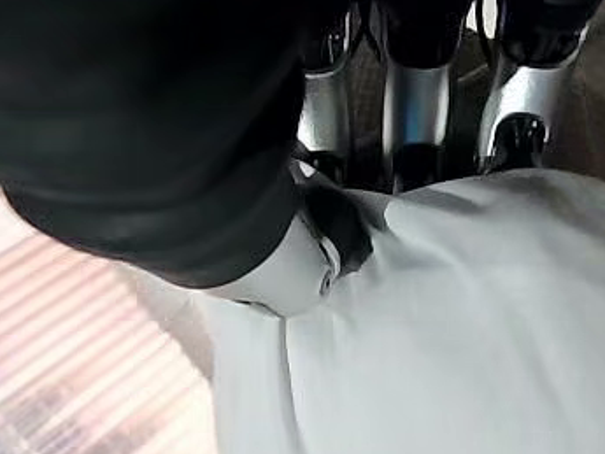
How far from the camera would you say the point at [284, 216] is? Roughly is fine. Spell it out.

nine centimetres

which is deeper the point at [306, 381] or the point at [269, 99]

the point at [306, 381]

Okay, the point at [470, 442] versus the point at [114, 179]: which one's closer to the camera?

the point at [114, 179]

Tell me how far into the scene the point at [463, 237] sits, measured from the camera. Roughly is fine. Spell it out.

eleven centimetres

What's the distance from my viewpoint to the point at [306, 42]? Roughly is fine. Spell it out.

twelve centimetres

